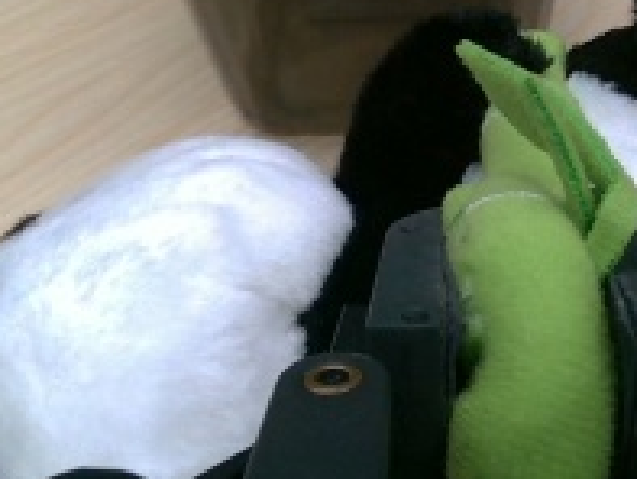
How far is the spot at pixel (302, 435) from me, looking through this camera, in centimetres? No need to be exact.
6 cm
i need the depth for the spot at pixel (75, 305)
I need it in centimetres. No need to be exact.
12 cm
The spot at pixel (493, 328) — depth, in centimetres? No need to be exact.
8 cm
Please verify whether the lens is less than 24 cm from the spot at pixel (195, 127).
no
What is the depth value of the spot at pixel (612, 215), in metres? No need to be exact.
0.08 m
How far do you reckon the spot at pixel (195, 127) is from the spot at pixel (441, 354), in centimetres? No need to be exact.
25 cm
